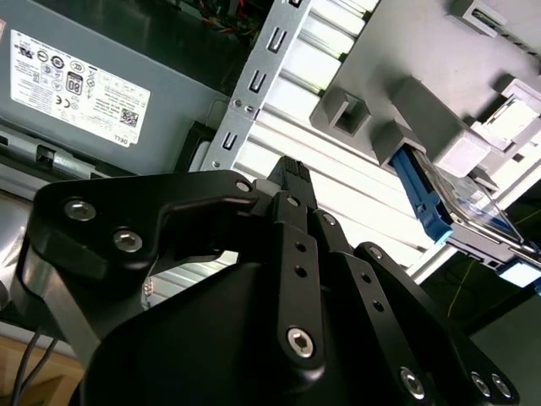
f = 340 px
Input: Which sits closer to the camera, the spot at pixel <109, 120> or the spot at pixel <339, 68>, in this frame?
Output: the spot at pixel <109, 120>
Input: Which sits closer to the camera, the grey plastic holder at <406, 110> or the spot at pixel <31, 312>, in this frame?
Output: the spot at pixel <31, 312>
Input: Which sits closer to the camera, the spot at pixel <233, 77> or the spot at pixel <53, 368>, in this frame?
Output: the spot at pixel <233, 77>
